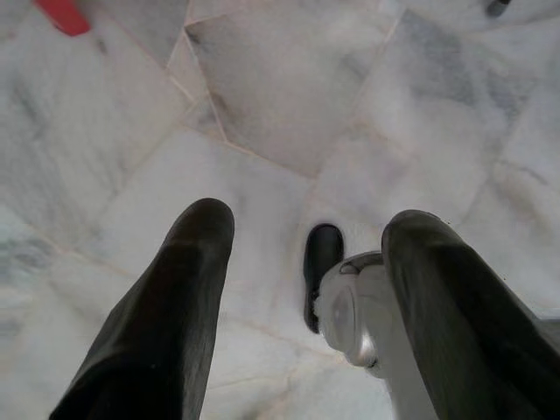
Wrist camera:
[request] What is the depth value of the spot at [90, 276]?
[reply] Approximately 65.7 centimeters
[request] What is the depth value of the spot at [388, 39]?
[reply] Approximately 62.4 centimeters
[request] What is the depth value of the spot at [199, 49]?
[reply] Approximately 62.2 centimeters
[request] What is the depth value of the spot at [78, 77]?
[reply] Approximately 62.8 centimeters
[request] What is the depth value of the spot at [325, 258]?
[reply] Approximately 61.6 centimeters
